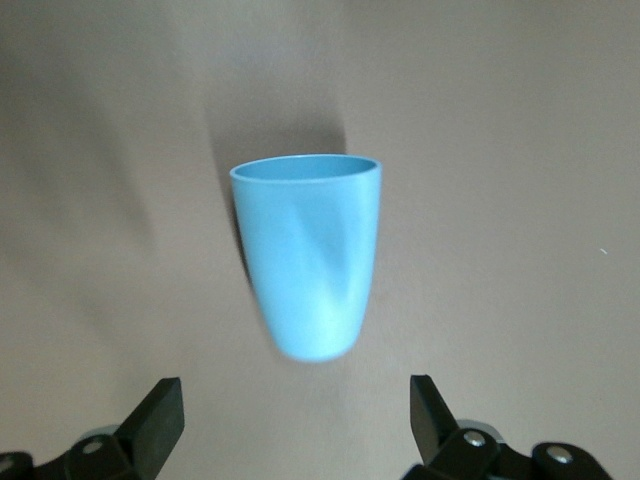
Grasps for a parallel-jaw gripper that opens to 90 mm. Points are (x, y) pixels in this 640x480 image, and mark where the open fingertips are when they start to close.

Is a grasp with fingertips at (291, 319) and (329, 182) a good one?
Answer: No

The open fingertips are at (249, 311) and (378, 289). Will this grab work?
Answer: Yes

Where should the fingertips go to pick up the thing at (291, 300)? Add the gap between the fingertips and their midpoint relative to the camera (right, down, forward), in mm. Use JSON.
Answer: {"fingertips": [[238, 269], [383, 248]], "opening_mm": 90, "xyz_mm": [-6, 11, 238]}

